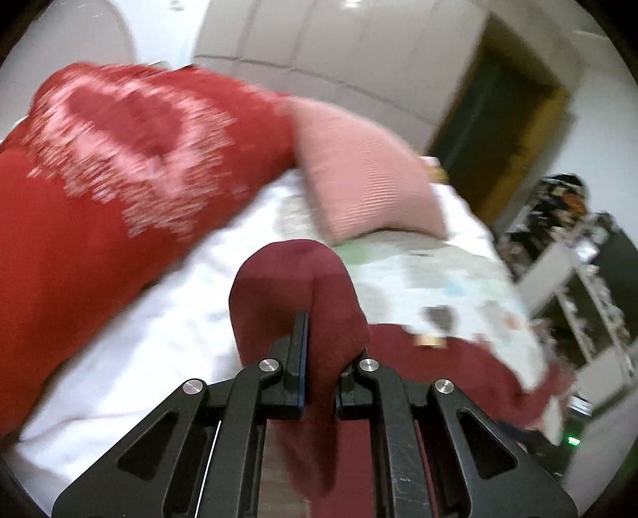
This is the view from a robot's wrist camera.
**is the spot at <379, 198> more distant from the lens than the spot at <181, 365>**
yes

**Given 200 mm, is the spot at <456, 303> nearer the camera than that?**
no

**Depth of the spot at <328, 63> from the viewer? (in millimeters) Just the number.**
1392

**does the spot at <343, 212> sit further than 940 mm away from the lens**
no

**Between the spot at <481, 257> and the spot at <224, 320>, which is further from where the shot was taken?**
spot at <481, 257>

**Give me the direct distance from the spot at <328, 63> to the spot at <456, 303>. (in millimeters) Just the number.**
1845

